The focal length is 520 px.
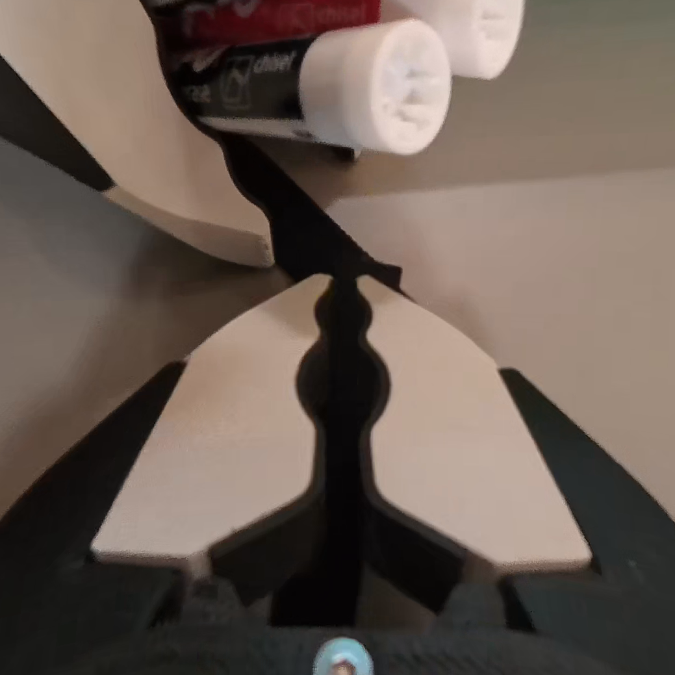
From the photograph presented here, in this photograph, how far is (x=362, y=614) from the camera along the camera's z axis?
140 mm

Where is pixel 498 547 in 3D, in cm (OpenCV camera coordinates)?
(2.0, 2.6, 6.7)

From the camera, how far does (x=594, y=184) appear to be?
164 mm

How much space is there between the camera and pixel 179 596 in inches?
2.50

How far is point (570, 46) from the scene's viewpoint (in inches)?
6.82

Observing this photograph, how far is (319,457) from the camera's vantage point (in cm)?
8.0

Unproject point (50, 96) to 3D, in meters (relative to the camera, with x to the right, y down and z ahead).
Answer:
(-0.050, -0.042, 0.089)

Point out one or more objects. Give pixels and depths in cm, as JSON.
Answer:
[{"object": "pale table", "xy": [667, 362], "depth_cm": 15.4}, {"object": "red marker", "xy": [295, 4], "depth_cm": 8.8}]

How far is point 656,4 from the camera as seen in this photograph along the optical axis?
177 millimetres

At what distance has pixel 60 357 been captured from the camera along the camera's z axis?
150 millimetres

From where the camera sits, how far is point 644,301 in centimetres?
15.8
